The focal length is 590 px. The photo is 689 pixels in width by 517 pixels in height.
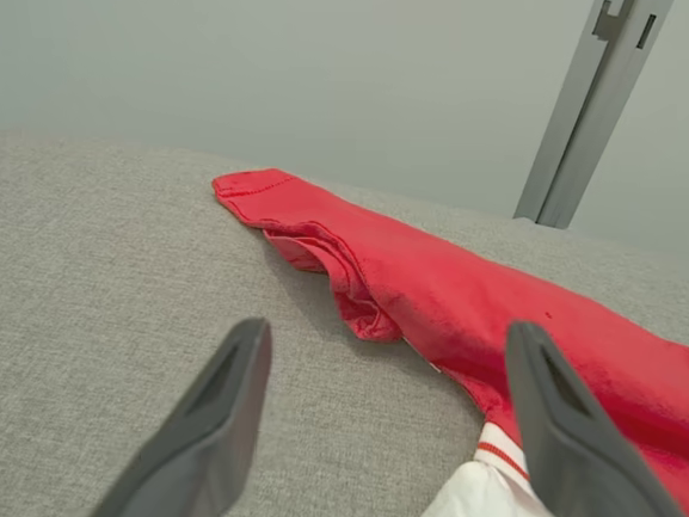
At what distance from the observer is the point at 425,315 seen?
0.245 m

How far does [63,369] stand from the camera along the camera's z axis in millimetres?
228

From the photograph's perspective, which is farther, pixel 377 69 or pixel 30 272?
pixel 377 69

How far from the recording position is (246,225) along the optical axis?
340 mm

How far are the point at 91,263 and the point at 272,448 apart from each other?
0.469ft

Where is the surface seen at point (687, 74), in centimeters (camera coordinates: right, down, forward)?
(38.4, -20.7, 63.9)

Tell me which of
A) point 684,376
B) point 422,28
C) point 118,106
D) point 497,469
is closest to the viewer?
point 497,469

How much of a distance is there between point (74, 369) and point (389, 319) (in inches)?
5.20

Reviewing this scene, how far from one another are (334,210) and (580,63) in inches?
18.24

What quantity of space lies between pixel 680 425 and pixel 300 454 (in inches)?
5.63

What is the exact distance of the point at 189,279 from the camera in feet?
0.947

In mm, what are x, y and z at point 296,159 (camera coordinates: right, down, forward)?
(-55, -121, 718)

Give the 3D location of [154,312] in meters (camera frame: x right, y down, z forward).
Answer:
(-0.085, 0.024, 0.265)

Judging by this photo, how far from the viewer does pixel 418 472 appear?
0.211m

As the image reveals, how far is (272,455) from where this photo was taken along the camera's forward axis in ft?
0.682

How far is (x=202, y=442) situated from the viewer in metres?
0.076

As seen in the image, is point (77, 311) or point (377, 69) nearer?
point (77, 311)

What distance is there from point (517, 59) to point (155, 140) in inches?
16.94

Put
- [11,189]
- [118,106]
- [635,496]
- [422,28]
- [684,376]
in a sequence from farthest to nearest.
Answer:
1. [118,106]
2. [422,28]
3. [11,189]
4. [684,376]
5. [635,496]

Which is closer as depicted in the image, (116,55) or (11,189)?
(11,189)

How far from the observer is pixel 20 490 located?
0.601 ft

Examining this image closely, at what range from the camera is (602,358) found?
225 millimetres

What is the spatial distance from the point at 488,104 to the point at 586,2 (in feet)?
0.461
